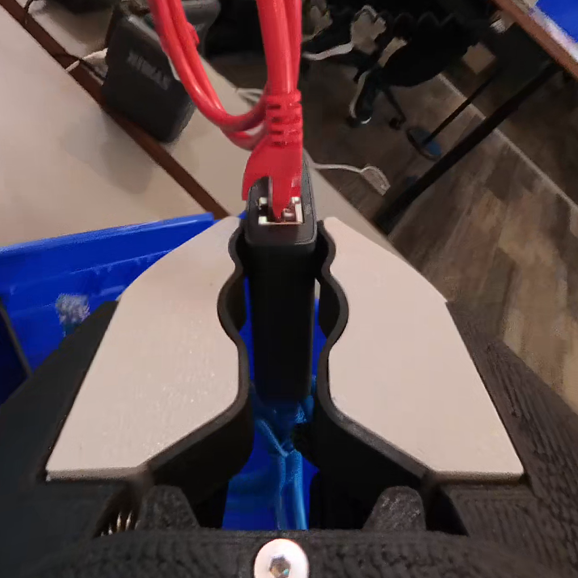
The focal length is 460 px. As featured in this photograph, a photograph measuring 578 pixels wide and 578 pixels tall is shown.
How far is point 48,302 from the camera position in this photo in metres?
0.229

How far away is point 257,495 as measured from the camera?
14.6 centimetres

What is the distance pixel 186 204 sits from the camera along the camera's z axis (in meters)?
0.396

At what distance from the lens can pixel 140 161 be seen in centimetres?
39.1

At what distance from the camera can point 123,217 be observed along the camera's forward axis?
1.162 ft

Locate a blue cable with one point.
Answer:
(286, 473)

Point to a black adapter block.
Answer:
[280, 296]
